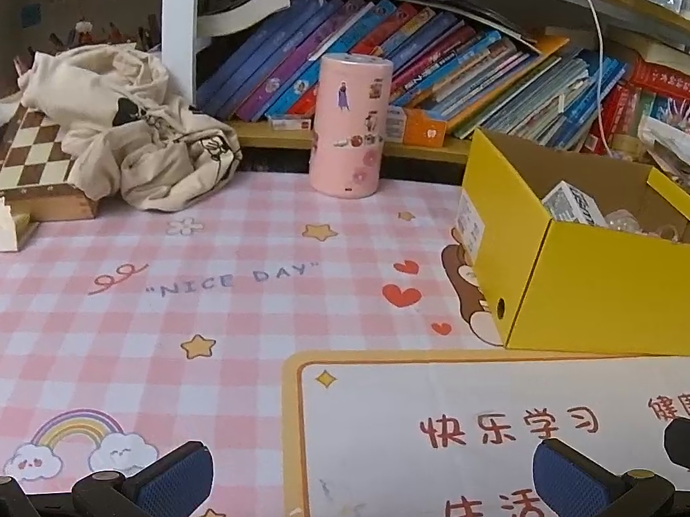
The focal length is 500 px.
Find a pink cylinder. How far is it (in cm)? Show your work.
Location: (350, 126)
Edges: (313, 122), (386, 131)
Apparent span = √((386 − 313)² + (131 − 122)²) = 74 px
Real span ≈ 8.3 cm
Distance from the camera = focal length × real span / apparent span = 500 × 8.3 / 74 = 56.1 cm
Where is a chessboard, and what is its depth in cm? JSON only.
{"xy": [36, 166], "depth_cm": 43.3}
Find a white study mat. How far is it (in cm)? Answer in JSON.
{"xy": [506, 398], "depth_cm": 34.6}
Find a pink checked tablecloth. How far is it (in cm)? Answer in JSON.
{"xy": [109, 319], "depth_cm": 35.4}
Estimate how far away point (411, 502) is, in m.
0.271
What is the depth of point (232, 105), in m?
0.624
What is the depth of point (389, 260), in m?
0.472
